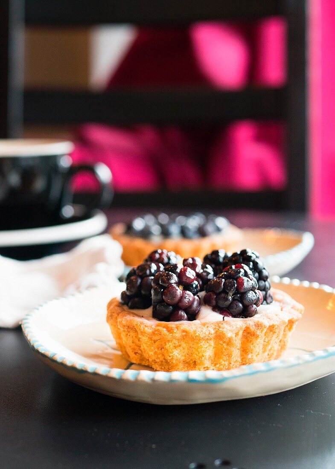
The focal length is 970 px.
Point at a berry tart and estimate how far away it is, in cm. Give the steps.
Location: (201, 313)
Opposite edges: (107, 314), (302, 311)
Size in pixels = √((302 − 107)² + (314 − 311)²) = 195 px
Physical size ≈ 9.5 cm
Depth = focal length × physical size / size in pixels = 970 × 9.5 / 195 = 47.3 cm
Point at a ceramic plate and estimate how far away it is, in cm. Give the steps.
Location: (278, 247)
Opposite edges: (241, 241), (308, 252)
Size in pixels = √((308 − 241)² + (252 − 241)²) = 68 px
Physical size ≈ 4.7 cm
Depth = focal length × physical size / size in pixels = 970 × 4.7 / 68 = 67.0 cm
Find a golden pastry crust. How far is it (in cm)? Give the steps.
Location: (204, 338)
Opposite edges: (117, 342), (290, 334)
Size in pixels = √((290 − 117)² + (342 − 334)²) = 173 px
Physical size ≈ 8.4 cm
Depth = focal length × physical size / size in pixels = 970 × 8.4 / 173 = 47.1 cm
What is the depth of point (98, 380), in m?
0.433
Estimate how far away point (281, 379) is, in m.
0.431
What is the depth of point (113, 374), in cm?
42.7
